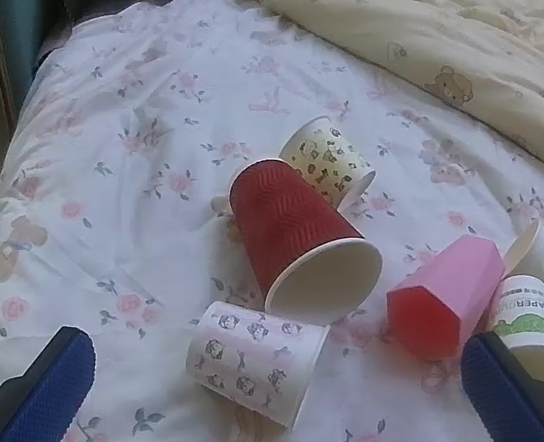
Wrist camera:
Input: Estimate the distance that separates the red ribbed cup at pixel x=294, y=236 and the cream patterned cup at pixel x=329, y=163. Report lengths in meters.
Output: 0.122 m
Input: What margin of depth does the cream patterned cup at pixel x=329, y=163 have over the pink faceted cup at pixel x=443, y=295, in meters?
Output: 0.101 m
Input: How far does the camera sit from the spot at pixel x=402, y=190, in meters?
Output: 0.435 m
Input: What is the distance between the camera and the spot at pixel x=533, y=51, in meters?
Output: 0.573 m
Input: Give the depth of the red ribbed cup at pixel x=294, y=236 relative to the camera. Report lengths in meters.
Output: 0.273 m
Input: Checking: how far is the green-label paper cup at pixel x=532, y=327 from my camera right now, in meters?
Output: 0.253 m
